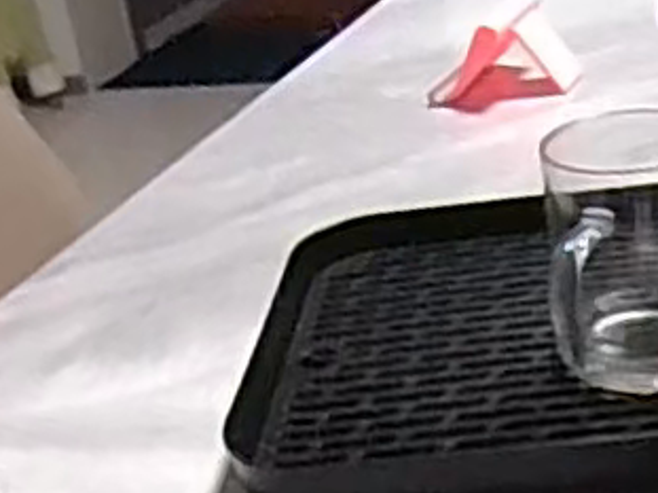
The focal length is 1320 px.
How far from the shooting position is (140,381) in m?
0.65

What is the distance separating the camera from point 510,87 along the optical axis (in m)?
0.96

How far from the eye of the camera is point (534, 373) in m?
0.56

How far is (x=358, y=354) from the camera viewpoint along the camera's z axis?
1.989ft

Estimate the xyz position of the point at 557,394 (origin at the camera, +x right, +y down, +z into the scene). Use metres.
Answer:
(0.094, 0.061, 0.538)

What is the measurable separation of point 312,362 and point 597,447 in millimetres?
152

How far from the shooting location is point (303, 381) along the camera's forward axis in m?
0.59

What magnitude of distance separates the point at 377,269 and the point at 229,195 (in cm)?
19.1

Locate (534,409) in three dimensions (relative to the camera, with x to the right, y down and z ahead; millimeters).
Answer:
(83, 66, 532)

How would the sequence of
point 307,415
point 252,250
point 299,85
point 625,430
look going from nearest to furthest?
point 625,430 → point 307,415 → point 252,250 → point 299,85

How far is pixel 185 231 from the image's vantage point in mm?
805

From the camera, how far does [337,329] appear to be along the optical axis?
0.63 metres

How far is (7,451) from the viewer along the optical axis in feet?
1.98

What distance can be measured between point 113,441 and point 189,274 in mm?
172

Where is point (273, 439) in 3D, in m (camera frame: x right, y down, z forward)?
(-0.022, 0.078, 0.549)

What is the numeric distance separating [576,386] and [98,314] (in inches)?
11.32

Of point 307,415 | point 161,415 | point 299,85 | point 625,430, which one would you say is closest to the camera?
point 625,430

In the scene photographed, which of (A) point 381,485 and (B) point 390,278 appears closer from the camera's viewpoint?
(A) point 381,485

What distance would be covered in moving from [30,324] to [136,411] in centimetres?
11.9

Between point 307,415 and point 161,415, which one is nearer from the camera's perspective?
point 307,415

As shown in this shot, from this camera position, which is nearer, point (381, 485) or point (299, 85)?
point (381, 485)

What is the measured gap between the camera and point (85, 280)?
76.3 centimetres

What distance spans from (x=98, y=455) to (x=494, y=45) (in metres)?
0.45
